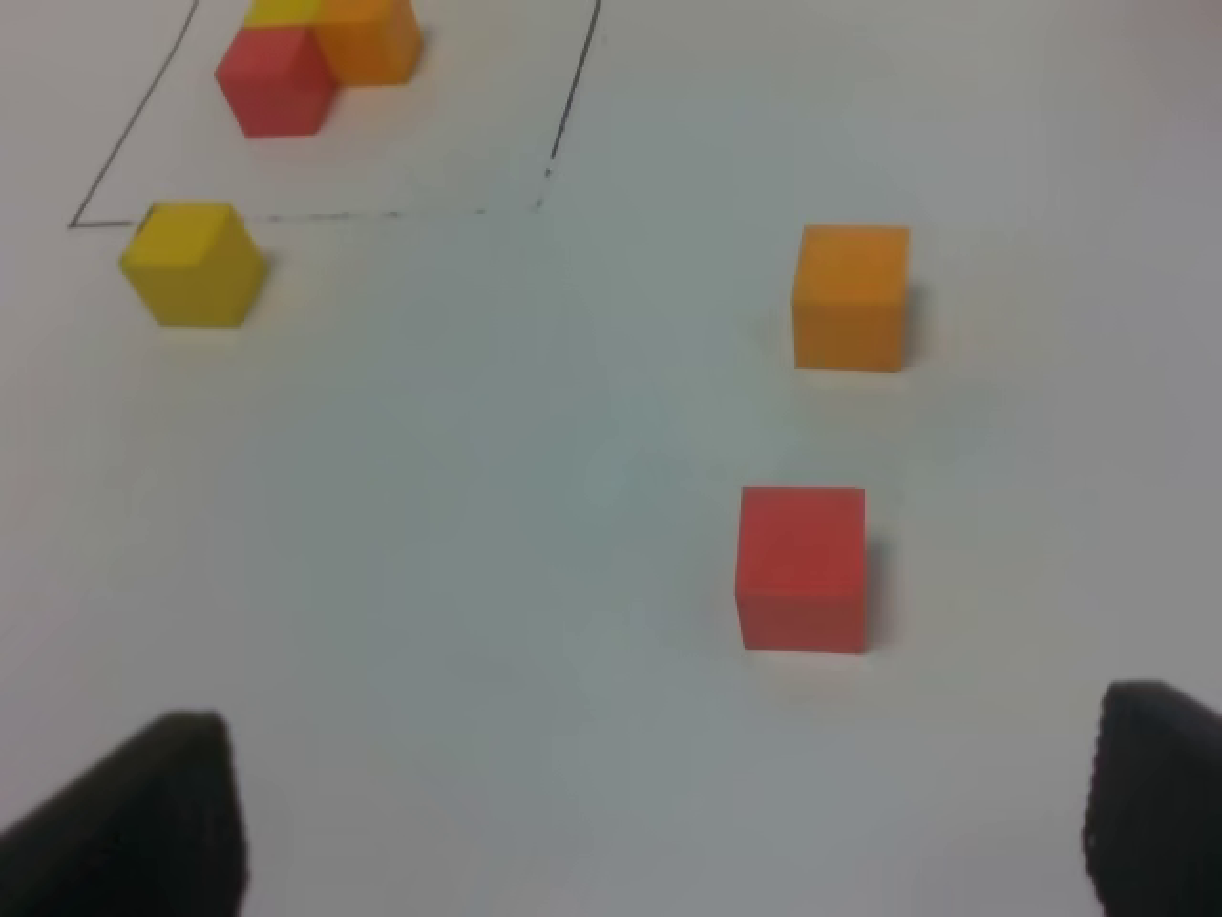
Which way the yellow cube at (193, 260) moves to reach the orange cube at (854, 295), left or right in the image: right.
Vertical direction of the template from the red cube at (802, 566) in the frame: up
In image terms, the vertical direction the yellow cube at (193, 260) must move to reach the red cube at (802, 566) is down.
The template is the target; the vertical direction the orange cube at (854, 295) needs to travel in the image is up.
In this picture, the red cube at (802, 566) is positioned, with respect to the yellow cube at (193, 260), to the right.
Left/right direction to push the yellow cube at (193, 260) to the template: right.
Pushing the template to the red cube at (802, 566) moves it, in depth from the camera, closer
